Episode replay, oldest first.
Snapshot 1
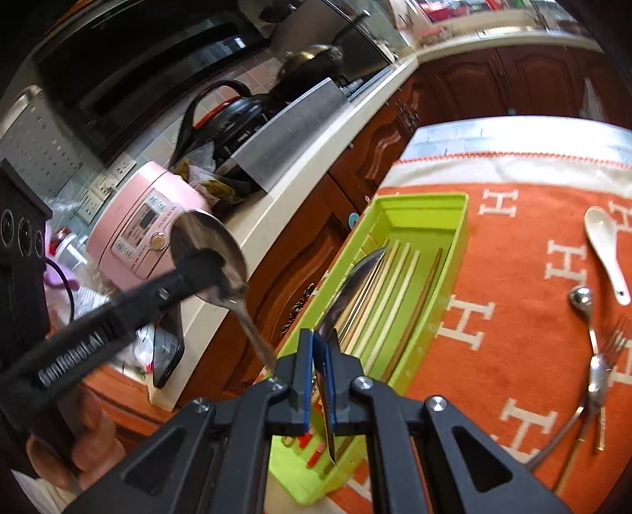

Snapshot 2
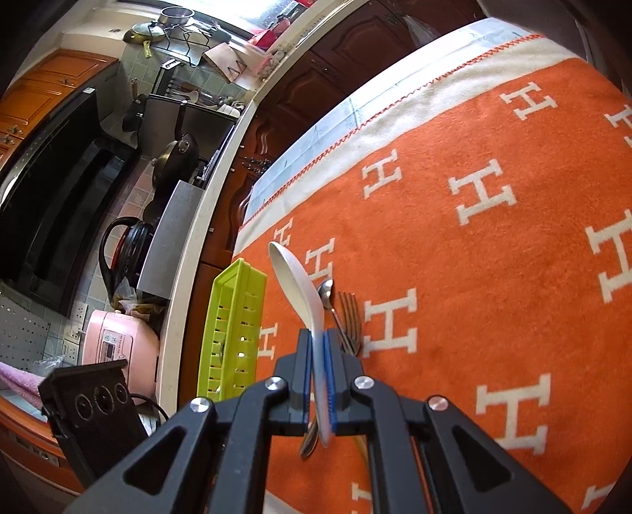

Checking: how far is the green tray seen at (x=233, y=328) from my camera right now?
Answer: Approximately 28.0 cm
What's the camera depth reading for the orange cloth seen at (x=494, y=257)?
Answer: Approximately 11.9 cm
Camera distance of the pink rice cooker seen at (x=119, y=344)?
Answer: Approximately 39.0 cm
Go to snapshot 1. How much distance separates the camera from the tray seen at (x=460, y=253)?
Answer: Approximately 19.3 cm
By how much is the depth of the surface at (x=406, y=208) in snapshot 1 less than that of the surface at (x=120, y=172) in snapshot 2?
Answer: 56.6 cm
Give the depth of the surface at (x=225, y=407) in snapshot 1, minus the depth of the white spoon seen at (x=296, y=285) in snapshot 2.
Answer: -6.8 cm
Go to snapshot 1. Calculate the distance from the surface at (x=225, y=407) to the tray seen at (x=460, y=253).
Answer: Approximately 21.5 cm
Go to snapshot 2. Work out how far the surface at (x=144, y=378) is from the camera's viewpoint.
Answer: Approximately 41.9 cm
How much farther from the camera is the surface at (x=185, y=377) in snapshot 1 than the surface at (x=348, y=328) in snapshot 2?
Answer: 8.3 cm
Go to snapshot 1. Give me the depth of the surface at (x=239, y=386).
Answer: Approximately 36.0 cm
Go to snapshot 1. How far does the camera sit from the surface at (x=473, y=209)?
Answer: Approximately 22.8 cm
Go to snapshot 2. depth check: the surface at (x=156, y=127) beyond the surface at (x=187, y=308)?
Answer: Yes
